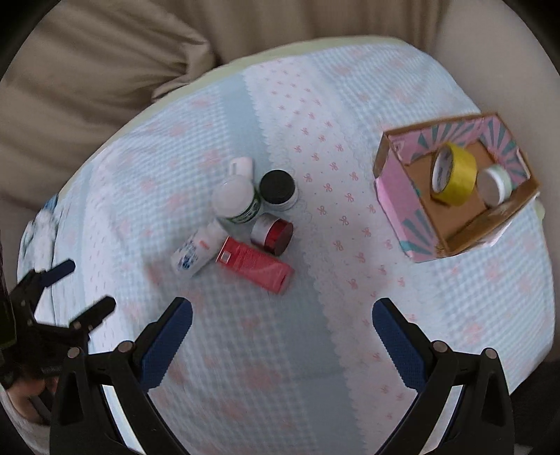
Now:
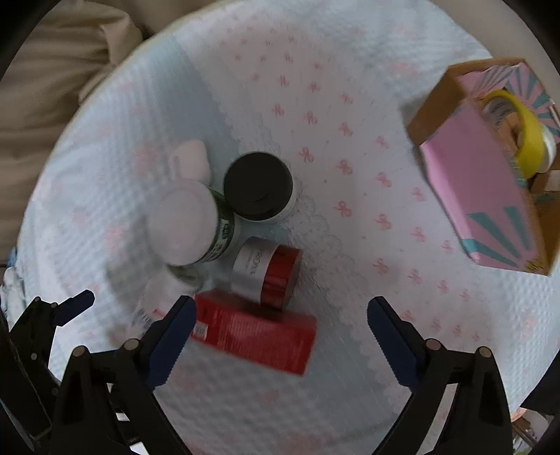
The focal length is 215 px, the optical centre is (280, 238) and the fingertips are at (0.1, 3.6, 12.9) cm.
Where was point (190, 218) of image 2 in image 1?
[239, 194]
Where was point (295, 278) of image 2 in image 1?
[286, 242]
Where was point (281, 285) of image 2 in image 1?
[276, 236]
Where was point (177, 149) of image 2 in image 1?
[235, 159]
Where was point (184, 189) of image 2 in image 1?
[238, 180]
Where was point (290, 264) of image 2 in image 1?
[283, 227]
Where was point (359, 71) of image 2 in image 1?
[353, 130]
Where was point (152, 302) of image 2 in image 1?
[199, 237]
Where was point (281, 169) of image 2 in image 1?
[291, 181]
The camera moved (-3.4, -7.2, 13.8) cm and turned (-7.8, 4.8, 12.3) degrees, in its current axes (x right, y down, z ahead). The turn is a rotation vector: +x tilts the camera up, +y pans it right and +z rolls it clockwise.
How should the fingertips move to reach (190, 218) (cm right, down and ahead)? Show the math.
In image 1: (239, 194)
Lens distortion: small
Corrected for the turn = (239, 194) rotated by (7.8, -4.8, -12.3) degrees = (206, 174)
Parallax in y = 174 - 218 = -44 px
Pixels from centre = 174 - 238 = -64 px
Depth = (focal length × move down - pixels from centre × move ahead) / parallax = (215 × (-7.2) - (-64) × 13.8) / (-44) = (-1548 - (-883.2)) / (-44) = -664.8 / (-44) = 15.1 cm
Right of the camera ≈ -6.8 cm
Down from the camera ≈ -1.5 cm
Offset = (right, down, depth) - fingertips = (-6.8, -1.5, 15.1) - (0.1, 3.6, 12.9) = (-6.9, -5.1, 2.2) cm
Between the fingers? no
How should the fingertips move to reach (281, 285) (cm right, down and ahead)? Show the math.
In image 1: (276, 236)
Lens distortion: small
Corrected for the turn = (276, 236) rotated by (7.8, -4.8, -12.3) degrees = (254, 210)
Parallax in y = 210 - 285 = -75 px
Pixels from centre = 210 - 238 = -28 px
Depth = (focal length × move down - pixels from centre × move ahead) / parallax = (215 × (-7.2) - (-28) × 13.8) / (-75) = (-1548 - (-386.4)) / (-75) = -1161.6 / (-75) = 15.5 cm
Right of the camera = (x - centre x) × depth / focal length = (281 - 280) × 15.5 / 215 = 0.1 cm
Down from the camera = (y - centre y) × depth / focal length = (285 - 238) × 15.5 / 215 = 3.4 cm
Offset = (right, down, depth) - fingertips = (0.1, 3.4, 15.5) - (0.1, 3.6, 12.9) = (0.0, -0.2, 2.6) cm
Between the fingers? no
